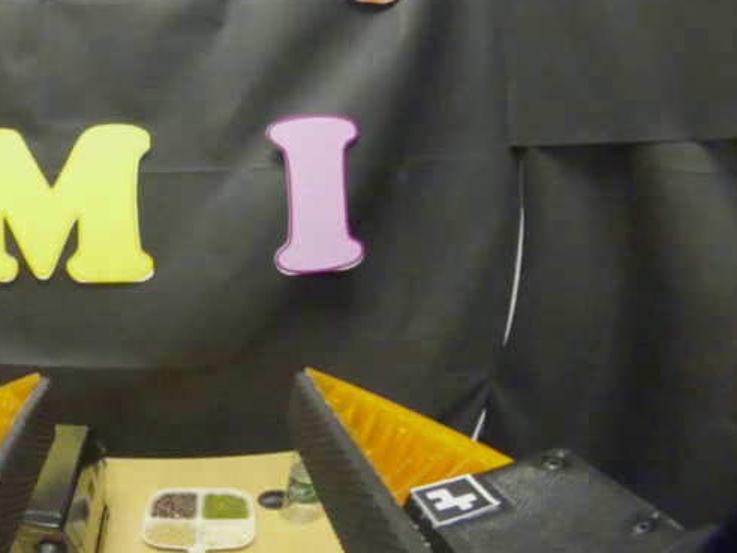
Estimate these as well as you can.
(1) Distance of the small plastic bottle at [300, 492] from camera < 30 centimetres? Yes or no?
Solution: no
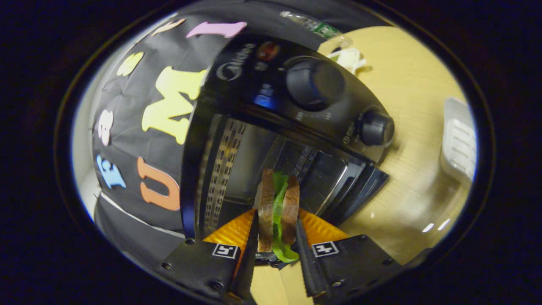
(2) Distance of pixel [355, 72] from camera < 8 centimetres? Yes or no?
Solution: no
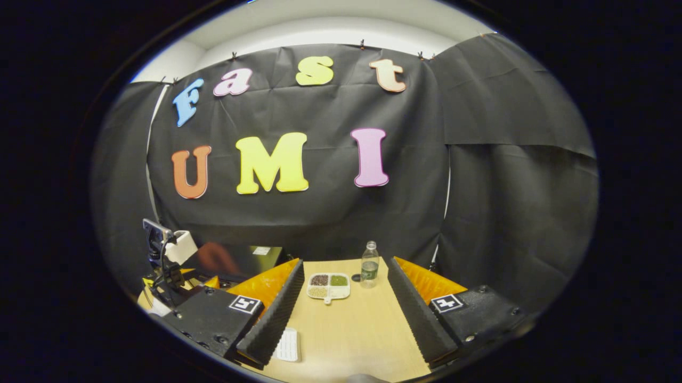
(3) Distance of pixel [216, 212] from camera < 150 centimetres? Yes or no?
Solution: yes
